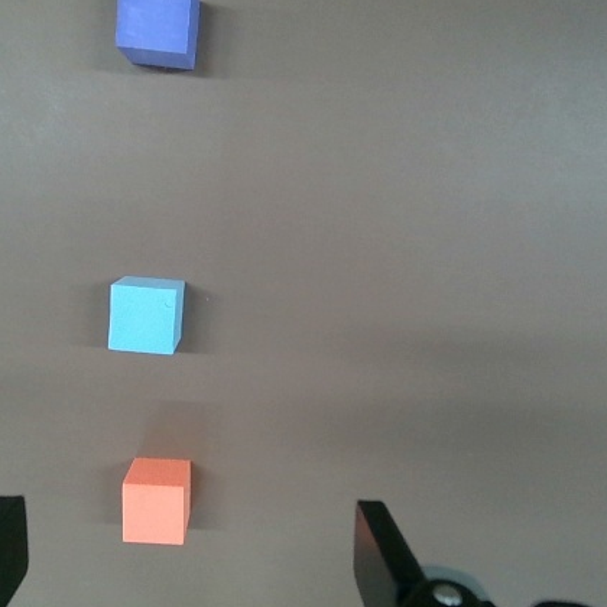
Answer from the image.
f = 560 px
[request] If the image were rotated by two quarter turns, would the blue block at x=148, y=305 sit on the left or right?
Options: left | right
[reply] right
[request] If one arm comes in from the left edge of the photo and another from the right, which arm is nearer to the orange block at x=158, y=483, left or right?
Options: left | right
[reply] left
